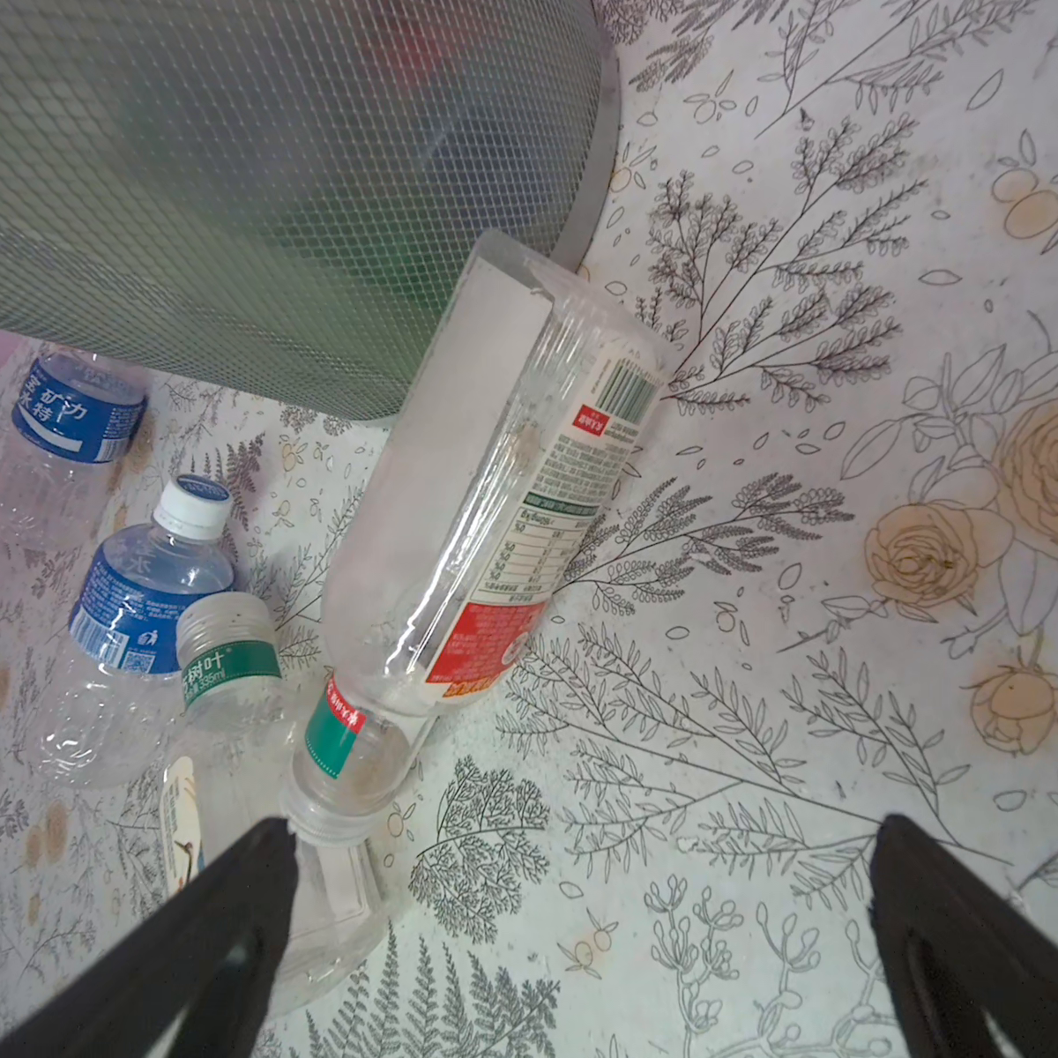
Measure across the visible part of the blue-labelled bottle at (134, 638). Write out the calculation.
True size ≈ 16.4 cm
Opposite edges: (77, 783), (200, 476)
Size in the image = sqrt((200 - 77)^2 + (783 - 476)^2) = 331 px
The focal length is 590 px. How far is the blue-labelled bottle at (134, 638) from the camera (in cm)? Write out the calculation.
Distance from the camera = focal length * true size / size in the image = 590 * 16.4 / 331 = 29.2 cm
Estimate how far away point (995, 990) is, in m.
0.067
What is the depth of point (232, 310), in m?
0.177
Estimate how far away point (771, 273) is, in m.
0.193
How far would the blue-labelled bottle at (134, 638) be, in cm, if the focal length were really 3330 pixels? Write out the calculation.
Distance from the camera = focal length * true size / size in the image = 3330 * 16.4 / 331 = 165.0 cm
